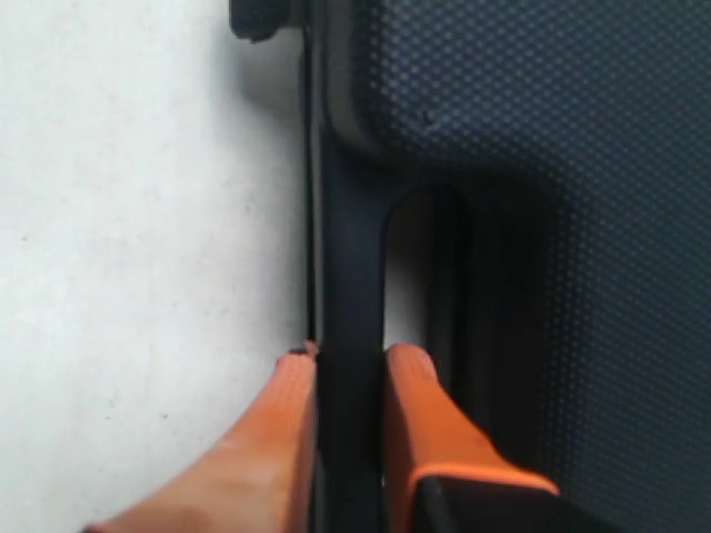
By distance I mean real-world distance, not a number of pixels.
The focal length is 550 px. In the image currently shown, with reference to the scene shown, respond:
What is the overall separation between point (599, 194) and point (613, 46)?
0.095 feet

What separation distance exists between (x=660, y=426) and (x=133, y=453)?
13.7 cm

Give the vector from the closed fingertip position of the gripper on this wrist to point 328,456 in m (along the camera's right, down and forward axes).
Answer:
(-0.005, 0.016, 0.004)

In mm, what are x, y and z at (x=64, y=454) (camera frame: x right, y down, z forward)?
(-80, 59, 153)

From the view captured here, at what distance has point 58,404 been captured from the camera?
0.150 meters

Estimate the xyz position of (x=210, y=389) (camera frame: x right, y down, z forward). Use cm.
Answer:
(-4.1, 4.2, 15.8)

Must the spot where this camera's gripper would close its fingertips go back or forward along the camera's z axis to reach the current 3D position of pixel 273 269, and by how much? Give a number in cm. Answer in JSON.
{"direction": "forward", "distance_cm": 3.4}

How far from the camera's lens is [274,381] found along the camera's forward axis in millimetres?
99

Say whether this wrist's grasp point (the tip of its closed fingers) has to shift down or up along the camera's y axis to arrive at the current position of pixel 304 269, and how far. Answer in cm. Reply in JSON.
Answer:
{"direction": "up", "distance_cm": 2.4}

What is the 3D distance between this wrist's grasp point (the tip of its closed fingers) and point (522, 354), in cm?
4.0

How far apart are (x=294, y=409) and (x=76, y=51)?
10.4 cm

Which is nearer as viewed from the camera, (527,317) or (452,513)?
(452,513)

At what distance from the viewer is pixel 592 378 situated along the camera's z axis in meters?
0.122

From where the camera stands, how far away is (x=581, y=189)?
0.112 m

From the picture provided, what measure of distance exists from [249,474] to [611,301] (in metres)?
0.085

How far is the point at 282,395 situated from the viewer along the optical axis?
3.67 inches

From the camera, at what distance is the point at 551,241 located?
11.7cm

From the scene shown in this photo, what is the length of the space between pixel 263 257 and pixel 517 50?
8.5 cm

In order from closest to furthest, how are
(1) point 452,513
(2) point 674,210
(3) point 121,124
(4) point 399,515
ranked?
(1) point 452,513 → (4) point 399,515 → (2) point 674,210 → (3) point 121,124

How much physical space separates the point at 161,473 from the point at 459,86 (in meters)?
0.135

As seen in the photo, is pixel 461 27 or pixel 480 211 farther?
pixel 480 211

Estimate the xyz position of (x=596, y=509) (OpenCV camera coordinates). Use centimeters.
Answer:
(5.6, 6.1, 12.7)

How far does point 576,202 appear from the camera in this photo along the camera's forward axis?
112 mm

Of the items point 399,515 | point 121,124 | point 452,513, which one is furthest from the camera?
point 121,124

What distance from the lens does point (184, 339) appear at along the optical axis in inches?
6.05

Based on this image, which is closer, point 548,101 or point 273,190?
point 548,101

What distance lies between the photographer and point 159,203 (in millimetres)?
145
